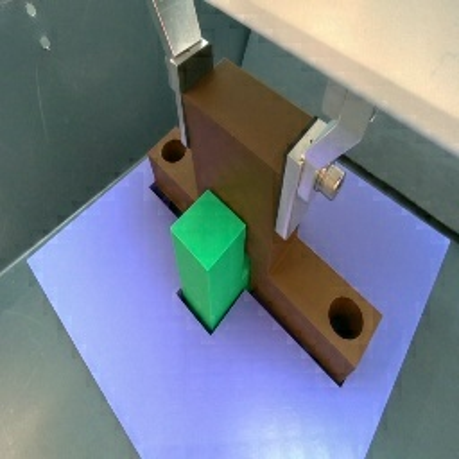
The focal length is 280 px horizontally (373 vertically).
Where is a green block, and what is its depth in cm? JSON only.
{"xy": [208, 257], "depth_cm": 14.5}
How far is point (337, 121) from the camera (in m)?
0.096
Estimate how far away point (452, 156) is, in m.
0.276
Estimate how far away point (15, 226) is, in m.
0.258
